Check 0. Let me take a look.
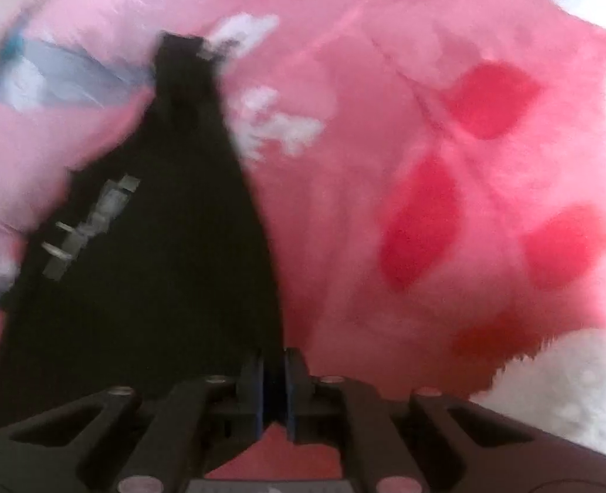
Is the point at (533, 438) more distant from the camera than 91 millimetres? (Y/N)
N.
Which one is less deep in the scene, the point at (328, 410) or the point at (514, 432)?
The point at (514, 432) is closest.
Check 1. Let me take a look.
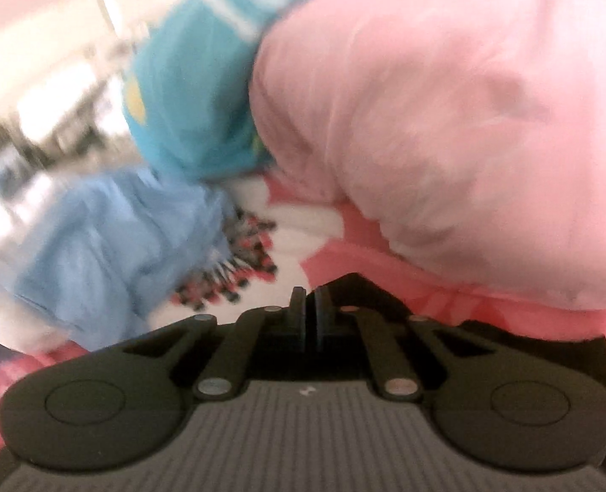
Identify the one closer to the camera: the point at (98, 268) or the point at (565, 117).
The point at (565, 117), it seems.
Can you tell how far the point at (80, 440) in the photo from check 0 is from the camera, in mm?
Close to 62 millimetres.
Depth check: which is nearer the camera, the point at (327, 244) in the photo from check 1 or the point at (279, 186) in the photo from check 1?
That's the point at (327, 244) in the photo from check 1.
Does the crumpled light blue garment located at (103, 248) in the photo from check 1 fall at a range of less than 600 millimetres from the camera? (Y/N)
Y.
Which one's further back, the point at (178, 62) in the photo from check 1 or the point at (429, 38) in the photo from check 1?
The farther one is the point at (178, 62) in the photo from check 1.
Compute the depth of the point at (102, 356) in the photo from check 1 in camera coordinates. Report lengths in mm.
Around 64 millimetres.
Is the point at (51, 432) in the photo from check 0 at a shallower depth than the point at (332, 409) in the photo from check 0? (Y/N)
Y.
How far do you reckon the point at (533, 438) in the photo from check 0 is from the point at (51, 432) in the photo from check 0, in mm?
Approximately 90 millimetres.
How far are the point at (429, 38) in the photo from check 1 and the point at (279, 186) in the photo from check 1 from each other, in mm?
228 millimetres
